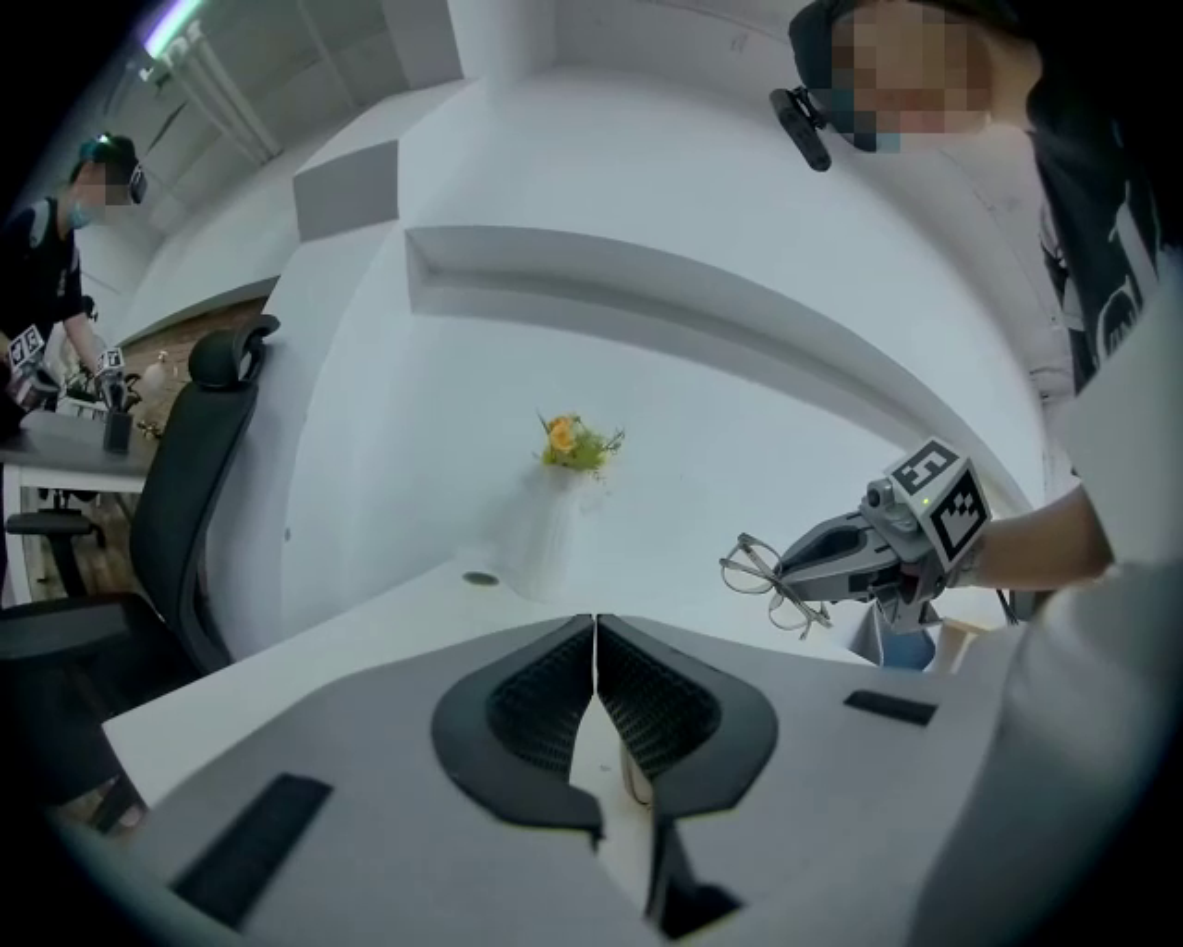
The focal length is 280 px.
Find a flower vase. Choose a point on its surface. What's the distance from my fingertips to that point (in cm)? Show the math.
Where the fingertips would meet: at (611, 601), depth ≈ 11.0 cm
Flower vase: at (548, 544), depth ≈ 46.7 cm
Forward = object depth − fingertip depth = 46.7 − 11.0 = 35.7 cm
Right of the fingertips ≈ -8.5 cm
Down from the fingertips ≈ 6.9 cm
Distance = √(forward² + right² + down²) = √(35.7² + (-8.5)² + 6.9²) = 37.3 cm
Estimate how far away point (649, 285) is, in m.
0.611
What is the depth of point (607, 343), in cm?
64.1
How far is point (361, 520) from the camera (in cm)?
56.9
